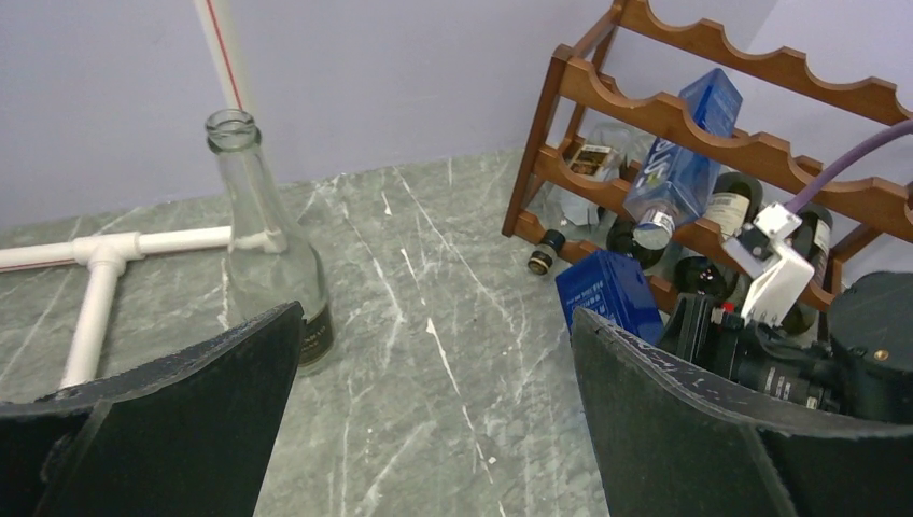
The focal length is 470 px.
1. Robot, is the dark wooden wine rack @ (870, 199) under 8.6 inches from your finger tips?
no
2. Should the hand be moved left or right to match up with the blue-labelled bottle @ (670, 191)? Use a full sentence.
To reach the blue-labelled bottle @ (670, 191), the hand has to go right.
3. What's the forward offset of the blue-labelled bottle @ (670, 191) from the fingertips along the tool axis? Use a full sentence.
Moving straight along its axis, the tool tip reaches the level of the blue-labelled bottle @ (670, 191) after 10.2 inches.
